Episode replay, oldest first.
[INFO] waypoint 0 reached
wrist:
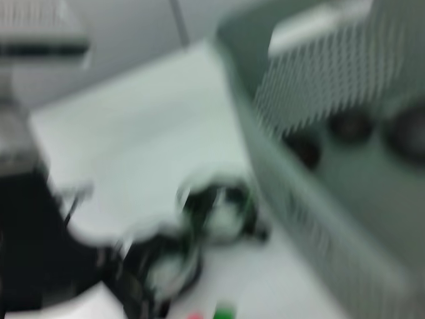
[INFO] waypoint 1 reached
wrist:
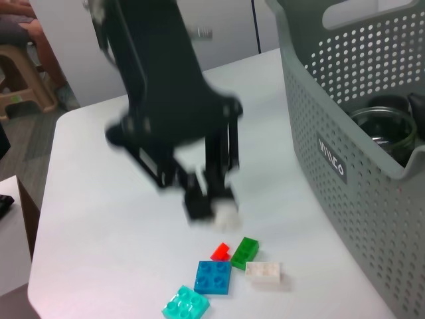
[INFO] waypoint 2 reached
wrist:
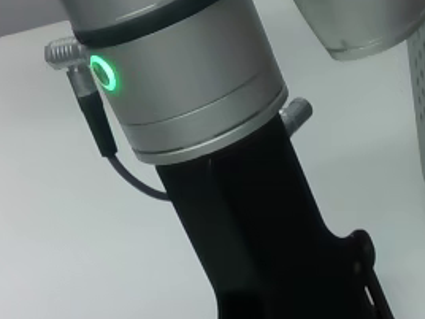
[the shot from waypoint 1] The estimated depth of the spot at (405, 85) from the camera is 520 mm.
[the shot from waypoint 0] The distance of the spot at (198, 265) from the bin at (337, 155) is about 182 mm.
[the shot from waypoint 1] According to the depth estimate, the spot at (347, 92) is 507 mm from the camera.
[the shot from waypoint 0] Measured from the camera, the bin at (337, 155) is 514 mm away.
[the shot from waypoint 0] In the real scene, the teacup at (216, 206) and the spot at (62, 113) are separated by 303 mm, point to point.
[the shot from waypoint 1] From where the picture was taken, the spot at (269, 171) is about 485 mm away.
